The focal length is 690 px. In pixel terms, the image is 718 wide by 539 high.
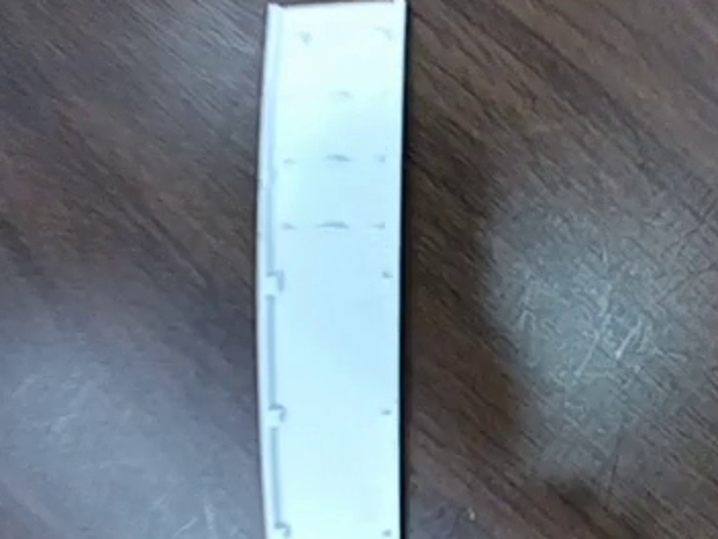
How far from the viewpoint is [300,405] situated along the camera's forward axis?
0.14 metres

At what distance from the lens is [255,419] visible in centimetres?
14.5

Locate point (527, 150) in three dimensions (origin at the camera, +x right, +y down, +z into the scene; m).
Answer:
(0.033, -0.024, 0.135)

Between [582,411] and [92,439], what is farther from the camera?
[92,439]

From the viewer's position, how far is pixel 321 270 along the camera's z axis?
142 mm

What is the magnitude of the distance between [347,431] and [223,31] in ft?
0.30

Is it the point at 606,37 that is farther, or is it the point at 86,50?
the point at 86,50

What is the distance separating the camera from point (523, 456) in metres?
0.13

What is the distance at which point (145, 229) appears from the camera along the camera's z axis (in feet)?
0.49

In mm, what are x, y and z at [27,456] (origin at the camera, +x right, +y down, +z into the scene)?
(-85, 45, 157)

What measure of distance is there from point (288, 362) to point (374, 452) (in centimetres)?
2.6

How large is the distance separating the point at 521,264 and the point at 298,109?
5.6 centimetres

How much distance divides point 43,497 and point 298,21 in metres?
0.13

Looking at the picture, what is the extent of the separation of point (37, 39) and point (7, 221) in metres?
0.04

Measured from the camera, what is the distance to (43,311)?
0.511ft

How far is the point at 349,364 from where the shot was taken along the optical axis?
0.14m

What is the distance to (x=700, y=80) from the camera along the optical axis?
128 mm

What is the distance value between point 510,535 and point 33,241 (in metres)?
0.13

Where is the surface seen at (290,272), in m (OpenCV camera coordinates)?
(-0.014, 0.001, 0.143)

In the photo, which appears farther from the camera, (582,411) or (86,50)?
(86,50)

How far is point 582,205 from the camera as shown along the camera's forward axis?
0.435ft
